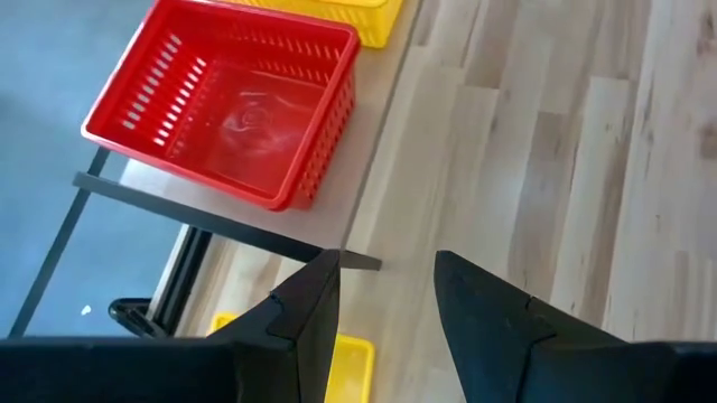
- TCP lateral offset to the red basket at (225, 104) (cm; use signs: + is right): -12
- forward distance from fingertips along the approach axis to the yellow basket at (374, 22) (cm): 18
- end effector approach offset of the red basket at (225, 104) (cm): 20
